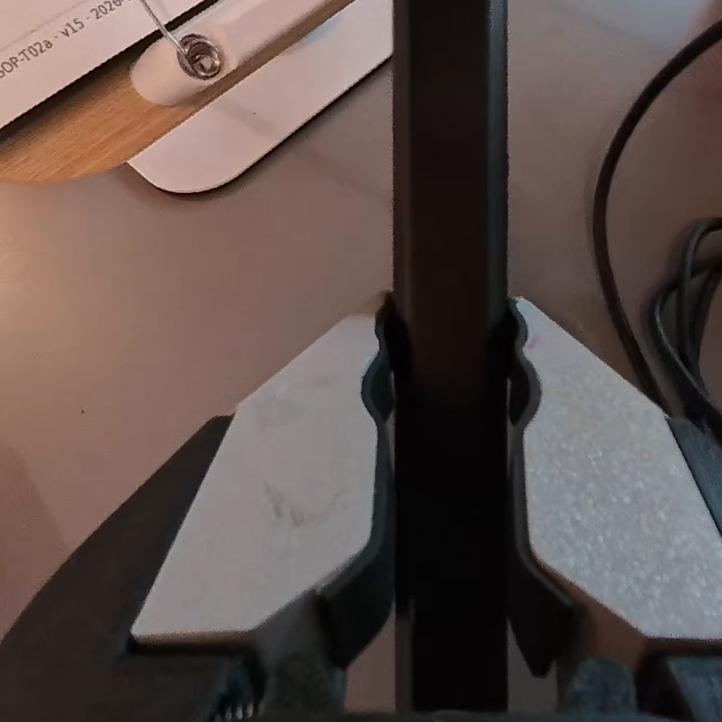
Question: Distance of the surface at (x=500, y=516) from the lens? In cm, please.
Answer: Estimated at 11.7 centimetres.

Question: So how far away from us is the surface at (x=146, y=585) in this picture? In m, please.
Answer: Approximately 0.074 metres.

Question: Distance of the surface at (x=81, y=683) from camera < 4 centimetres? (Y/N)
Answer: N

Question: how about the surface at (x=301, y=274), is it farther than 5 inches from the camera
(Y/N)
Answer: Y

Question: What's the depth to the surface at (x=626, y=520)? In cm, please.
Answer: The depth is 7.2 centimetres.

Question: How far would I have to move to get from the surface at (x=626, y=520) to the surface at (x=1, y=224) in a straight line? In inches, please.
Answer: Approximately 12.0 inches.

